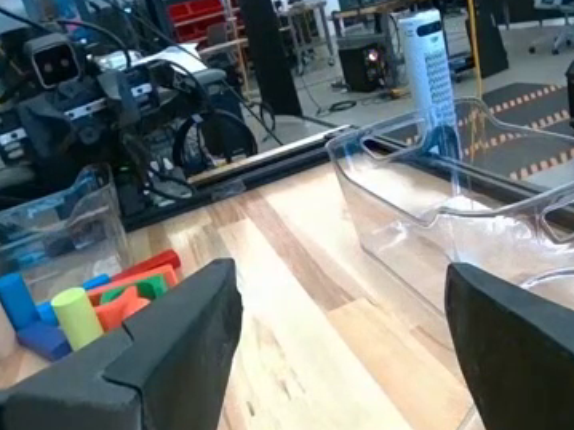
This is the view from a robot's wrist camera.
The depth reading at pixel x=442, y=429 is 11.3in.
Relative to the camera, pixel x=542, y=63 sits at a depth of 167.1in.
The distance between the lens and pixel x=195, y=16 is 162.5in.
